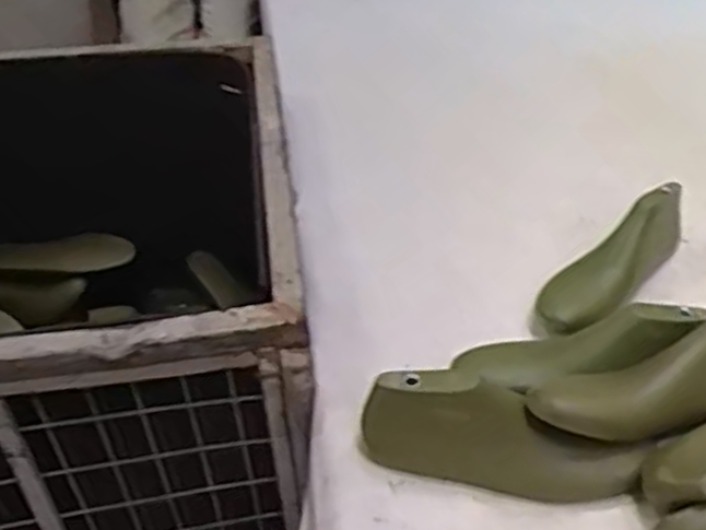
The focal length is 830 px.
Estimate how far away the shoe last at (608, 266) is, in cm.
97.6
